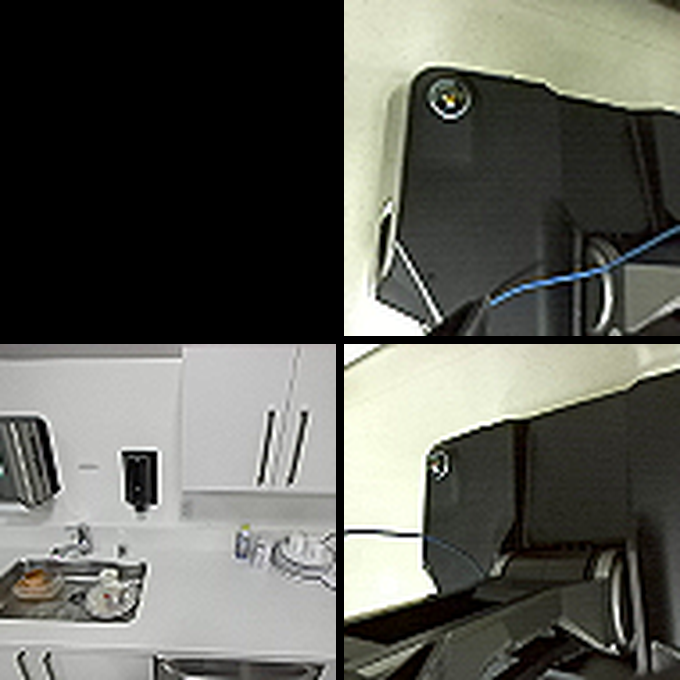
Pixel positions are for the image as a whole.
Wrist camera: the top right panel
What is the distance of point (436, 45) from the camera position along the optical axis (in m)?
0.811

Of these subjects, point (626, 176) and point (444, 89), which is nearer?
point (444, 89)

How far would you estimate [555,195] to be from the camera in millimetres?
508

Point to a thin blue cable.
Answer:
(654, 243)

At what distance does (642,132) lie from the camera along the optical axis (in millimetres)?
635

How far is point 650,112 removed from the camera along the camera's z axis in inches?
24.98

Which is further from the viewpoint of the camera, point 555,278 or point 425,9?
point 425,9

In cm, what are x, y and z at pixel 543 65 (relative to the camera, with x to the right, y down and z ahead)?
(8.1, -26.0, 89.8)

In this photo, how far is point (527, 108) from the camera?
0.527 m

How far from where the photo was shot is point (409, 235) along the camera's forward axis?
457mm

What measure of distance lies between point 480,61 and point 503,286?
552mm

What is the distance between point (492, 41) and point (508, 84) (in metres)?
0.382

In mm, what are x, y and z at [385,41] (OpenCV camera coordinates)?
(-264, -267, 774)

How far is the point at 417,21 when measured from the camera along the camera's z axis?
0.803m

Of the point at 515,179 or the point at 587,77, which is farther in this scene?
the point at 587,77

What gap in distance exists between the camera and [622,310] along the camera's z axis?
396 millimetres

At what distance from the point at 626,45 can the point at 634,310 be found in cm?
81.6

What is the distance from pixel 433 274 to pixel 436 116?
203mm
